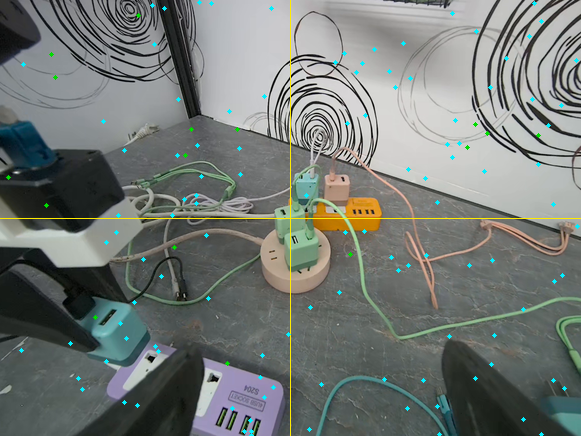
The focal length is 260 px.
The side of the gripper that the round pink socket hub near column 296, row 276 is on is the left.
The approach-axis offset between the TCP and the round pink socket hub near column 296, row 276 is 20 centimeters.
